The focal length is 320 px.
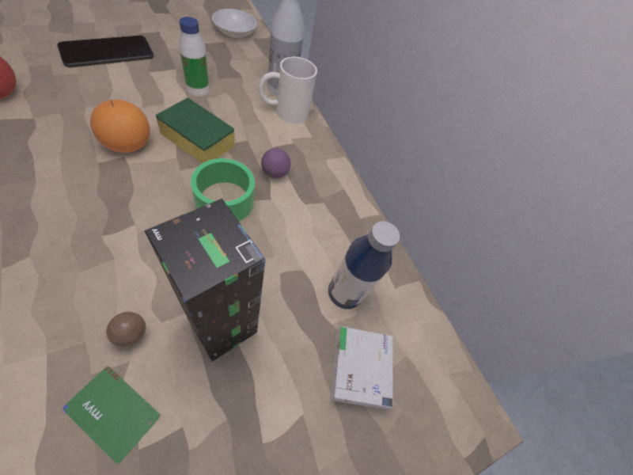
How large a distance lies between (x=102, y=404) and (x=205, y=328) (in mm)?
182

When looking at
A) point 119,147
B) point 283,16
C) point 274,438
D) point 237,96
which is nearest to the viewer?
point 274,438

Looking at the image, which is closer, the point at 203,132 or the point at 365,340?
the point at 365,340

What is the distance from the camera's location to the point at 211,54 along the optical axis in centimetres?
70.9

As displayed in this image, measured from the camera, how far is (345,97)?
122.6 centimetres

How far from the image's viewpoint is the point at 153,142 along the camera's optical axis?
21.65 inches

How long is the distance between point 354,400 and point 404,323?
0.139 metres

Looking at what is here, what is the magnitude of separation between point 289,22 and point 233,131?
216mm

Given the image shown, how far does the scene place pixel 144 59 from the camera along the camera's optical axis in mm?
656

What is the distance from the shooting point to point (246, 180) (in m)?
0.504

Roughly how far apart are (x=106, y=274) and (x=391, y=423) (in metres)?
0.408

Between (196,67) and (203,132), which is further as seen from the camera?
(196,67)

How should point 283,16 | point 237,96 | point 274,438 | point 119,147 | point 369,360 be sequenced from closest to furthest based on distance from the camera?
point 274,438, point 369,360, point 119,147, point 283,16, point 237,96

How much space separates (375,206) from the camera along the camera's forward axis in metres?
0.568

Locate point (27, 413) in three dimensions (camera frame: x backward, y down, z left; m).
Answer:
(-0.332, 0.182, 0.299)

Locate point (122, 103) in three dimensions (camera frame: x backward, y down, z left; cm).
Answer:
(-48.4, -20.2, 29.3)

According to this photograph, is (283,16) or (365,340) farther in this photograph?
(283,16)

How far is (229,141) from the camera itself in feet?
1.821

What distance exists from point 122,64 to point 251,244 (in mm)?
620

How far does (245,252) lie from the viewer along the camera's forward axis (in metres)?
0.243

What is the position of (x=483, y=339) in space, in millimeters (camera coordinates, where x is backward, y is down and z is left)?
(-907, 287, -473)

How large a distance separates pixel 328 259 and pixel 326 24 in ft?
3.621

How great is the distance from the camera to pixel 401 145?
3.308 feet
